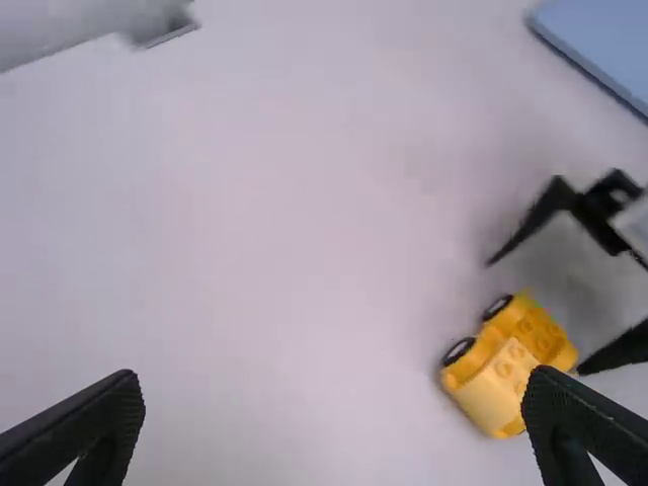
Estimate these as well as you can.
The scene depth at the point at (56, 122) is 11.4 inches.
The depth of the point at (398, 168) minus the depth of the point at (180, 291) comes out to 3.1 inches.
The scene depth at the point at (261, 336) is 10.1 inches.
The distance of the point at (534, 376) from the point at (261, 336) is about 7.5 inches.
In the real scene, the point at (85, 35) and the point at (398, 168) are separated by 11.7 inches, point to point.
From the look of it, the point at (85, 35) is 13.6 inches from the camera.
Between the point at (534, 376) and the point at (455, 166), the one more in the foreground is the point at (534, 376).
From the point at (180, 291) to the point at (455, 166) it is 9.8 inches.
